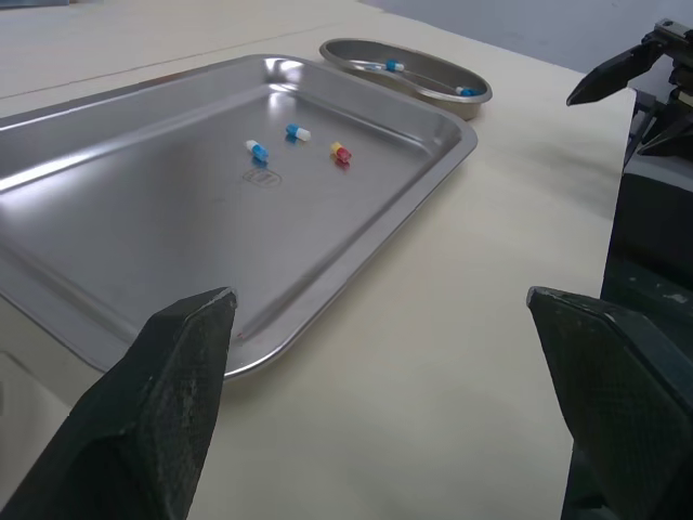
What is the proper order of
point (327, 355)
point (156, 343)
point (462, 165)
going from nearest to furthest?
point (156, 343) → point (327, 355) → point (462, 165)

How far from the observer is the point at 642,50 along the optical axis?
1.041ft

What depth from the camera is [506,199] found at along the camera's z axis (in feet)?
0.995

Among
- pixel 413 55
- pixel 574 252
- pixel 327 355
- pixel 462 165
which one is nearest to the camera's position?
pixel 327 355

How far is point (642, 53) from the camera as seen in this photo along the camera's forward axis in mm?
319

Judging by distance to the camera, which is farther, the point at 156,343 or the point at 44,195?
the point at 44,195

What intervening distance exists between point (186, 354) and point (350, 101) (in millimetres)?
334

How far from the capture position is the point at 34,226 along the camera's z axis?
0.201m

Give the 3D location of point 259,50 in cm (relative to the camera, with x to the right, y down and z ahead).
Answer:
(-9.4, -22.4, 45.2)

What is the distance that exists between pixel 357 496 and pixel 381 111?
0.298 metres

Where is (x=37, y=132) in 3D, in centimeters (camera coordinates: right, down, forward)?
(-17.1, -7.1, 23.2)

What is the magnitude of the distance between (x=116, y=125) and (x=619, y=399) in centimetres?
29.8

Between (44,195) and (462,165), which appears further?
(462,165)

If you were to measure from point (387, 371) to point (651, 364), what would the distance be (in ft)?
0.408

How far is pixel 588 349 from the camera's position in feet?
0.256

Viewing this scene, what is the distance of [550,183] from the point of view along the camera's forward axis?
0.334 metres

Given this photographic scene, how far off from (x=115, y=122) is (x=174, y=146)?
0.038 meters

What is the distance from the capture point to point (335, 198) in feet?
0.873

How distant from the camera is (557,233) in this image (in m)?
0.283

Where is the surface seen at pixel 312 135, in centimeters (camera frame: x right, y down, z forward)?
(-2.7, -9.5, 32.6)

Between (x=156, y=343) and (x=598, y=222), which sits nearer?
(x=156, y=343)

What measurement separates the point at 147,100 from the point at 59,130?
0.063 m

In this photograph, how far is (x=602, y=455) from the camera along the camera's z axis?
0.074m
